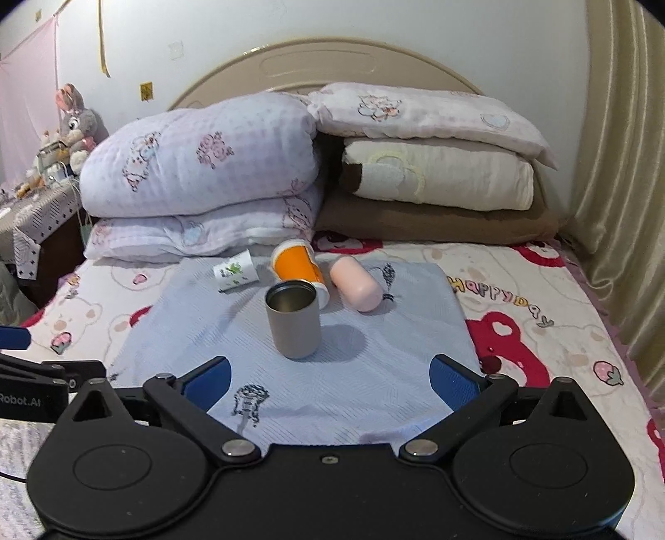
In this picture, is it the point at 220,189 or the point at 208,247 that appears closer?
the point at 220,189

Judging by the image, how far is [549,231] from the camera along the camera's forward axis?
65.5 centimetres

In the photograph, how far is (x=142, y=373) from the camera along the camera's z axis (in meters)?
0.436

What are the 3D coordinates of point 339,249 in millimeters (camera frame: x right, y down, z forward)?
(25, -95, 742)

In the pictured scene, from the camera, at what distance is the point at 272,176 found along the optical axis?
0.591 m

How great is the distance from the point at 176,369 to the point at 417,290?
45.4cm

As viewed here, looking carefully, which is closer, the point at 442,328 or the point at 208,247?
the point at 442,328

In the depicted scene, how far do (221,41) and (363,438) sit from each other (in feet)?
4.325

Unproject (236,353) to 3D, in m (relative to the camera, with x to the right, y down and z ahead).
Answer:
(-0.148, 0.104, 0.476)

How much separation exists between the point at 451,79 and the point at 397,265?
28.51 inches

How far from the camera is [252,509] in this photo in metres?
0.040

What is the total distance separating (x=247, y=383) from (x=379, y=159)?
1.717ft

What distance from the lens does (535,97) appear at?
815 mm

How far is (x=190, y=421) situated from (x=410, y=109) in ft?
2.393

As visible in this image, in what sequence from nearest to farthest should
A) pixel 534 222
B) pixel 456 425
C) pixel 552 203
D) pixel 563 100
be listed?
pixel 456 425 → pixel 534 222 → pixel 563 100 → pixel 552 203

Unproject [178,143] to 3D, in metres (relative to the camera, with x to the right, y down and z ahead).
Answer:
(-0.320, -0.310, 0.555)

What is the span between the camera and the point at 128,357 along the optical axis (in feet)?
1.531

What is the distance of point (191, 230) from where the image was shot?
0.671m

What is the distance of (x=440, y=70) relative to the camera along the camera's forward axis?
2.610 ft

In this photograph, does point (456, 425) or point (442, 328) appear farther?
point (442, 328)

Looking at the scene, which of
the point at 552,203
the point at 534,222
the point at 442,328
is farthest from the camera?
the point at 552,203

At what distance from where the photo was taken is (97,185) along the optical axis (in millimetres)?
571

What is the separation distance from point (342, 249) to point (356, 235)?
0.054 metres
